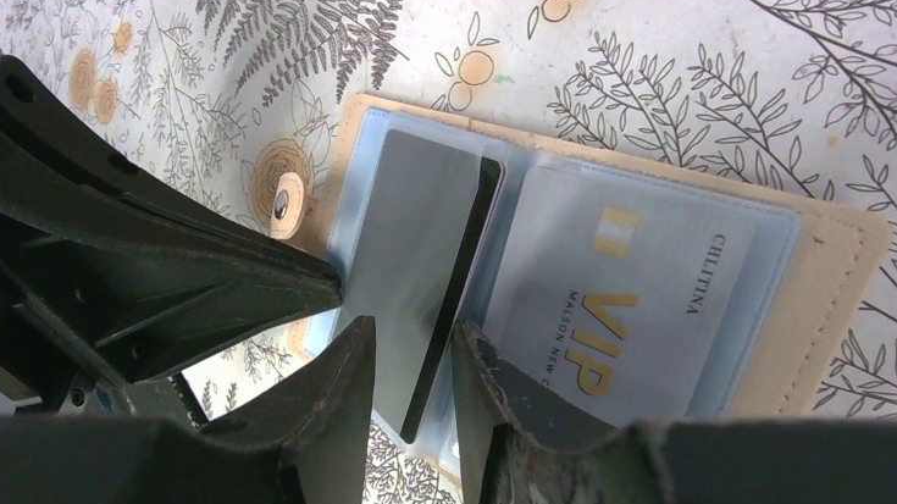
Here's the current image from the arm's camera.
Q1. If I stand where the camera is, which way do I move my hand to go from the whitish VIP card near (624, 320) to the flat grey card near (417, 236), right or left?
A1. Left.

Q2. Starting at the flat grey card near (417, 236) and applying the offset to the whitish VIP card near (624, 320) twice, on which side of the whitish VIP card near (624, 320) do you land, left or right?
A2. Right.

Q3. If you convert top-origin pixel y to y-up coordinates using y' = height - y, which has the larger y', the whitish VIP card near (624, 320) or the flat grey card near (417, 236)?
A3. The flat grey card.

